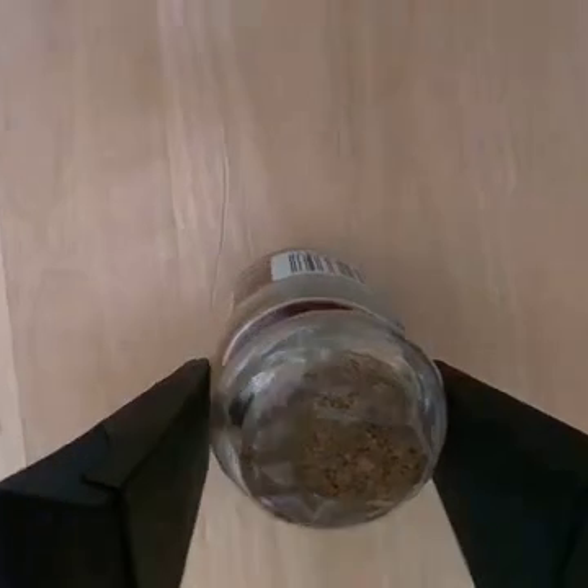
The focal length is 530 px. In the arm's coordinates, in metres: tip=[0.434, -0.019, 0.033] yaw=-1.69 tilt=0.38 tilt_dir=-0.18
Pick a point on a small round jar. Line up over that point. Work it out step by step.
Small round jar: pixel (329, 405)
Going straight down, the gripper lands at: (314, 391)
Gap right in the picture ≈ 0.000 m
Gap up in the picture ≈ 0.002 m
Picture right, in the arm's axes = (cos(yaw), sin(yaw)) = (cos(-1.69), sin(-1.69)) = (-0.119, -0.993)
Picture up, in the arm's axes = (-sin(yaw), cos(yaw)) = (0.993, -0.119)
Move = gap right · picture right + gap up · picture up = 0.000 · (-0.119, -0.993) + 0.002 · (0.993, -0.119) = (0.002, 0.000) m
Target = tip + move = (0.434, -0.019) + (0.002, 0.000) = (0.436, -0.019) m
Distance to move = √(0.002² + 0.000²) = 0.002 m
Lined up to begin with (within 0.02 m)? 0.002 < 0.02, so yes
